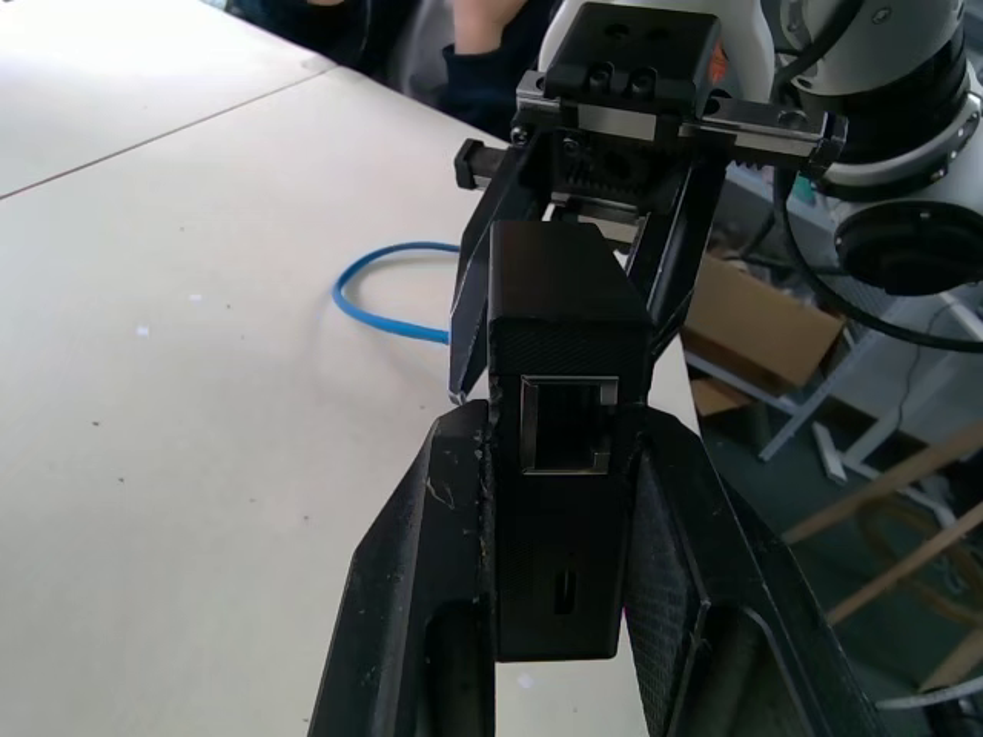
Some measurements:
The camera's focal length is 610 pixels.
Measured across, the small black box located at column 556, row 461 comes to 0.8 inches.
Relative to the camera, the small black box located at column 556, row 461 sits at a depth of 3.2 inches.
